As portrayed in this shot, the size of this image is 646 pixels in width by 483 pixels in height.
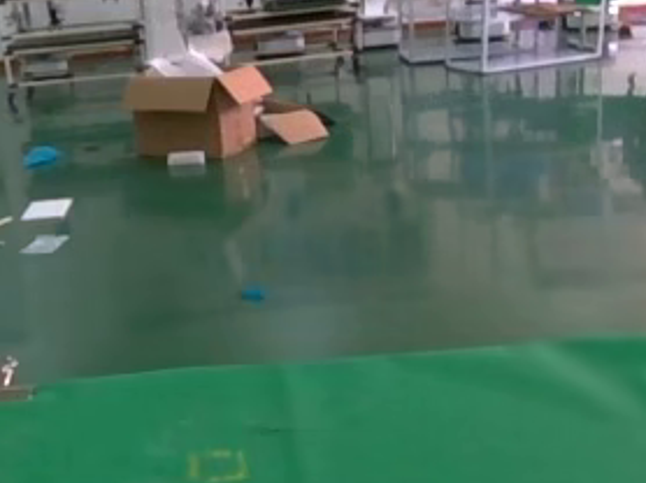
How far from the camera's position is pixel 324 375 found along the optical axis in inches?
29.91

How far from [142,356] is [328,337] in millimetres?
562

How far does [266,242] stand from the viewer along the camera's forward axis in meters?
3.590

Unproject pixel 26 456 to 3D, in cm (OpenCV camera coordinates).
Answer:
(-21.7, 15.8, 64.8)

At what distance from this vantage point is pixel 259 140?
5018mm

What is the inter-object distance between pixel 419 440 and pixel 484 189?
11.596 feet

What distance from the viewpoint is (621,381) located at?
2.391ft

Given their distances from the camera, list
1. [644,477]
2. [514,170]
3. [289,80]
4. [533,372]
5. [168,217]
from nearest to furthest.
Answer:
[644,477], [533,372], [168,217], [514,170], [289,80]

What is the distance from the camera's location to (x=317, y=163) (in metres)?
4.588

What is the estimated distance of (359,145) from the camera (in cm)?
489.0

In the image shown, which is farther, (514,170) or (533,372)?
(514,170)

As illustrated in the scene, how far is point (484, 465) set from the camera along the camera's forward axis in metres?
0.629

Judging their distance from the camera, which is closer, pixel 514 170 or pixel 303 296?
pixel 303 296

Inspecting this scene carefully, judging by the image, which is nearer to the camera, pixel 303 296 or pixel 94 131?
pixel 303 296

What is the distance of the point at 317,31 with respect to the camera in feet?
22.671

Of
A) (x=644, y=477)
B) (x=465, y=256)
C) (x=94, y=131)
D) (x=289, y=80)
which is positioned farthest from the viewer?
(x=289, y=80)

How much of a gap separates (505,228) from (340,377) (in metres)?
2.981

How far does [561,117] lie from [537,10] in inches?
62.71

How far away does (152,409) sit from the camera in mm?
712

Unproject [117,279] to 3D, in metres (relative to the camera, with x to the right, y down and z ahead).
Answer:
(-0.749, 0.139, 3.254)

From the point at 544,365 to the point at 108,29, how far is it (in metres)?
6.283

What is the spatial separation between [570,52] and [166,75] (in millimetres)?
3627

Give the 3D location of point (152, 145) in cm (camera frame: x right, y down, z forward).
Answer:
(-86.2, -48.5, 450.9)
